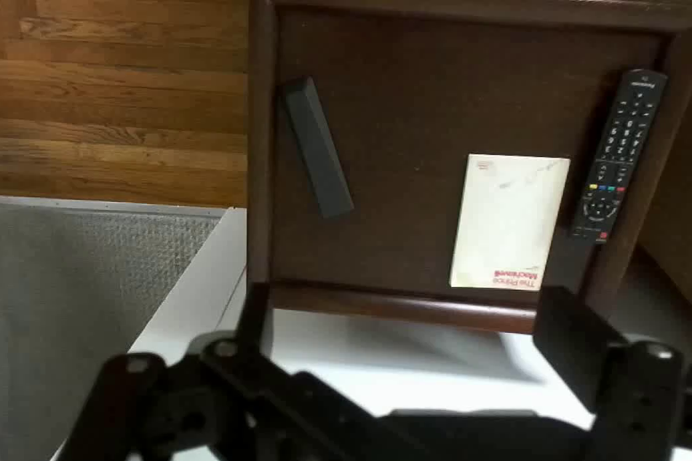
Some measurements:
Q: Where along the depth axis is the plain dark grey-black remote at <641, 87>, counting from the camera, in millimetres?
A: 547
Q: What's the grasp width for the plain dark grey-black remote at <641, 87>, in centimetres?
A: 4.8
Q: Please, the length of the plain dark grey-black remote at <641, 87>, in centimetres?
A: 20.3
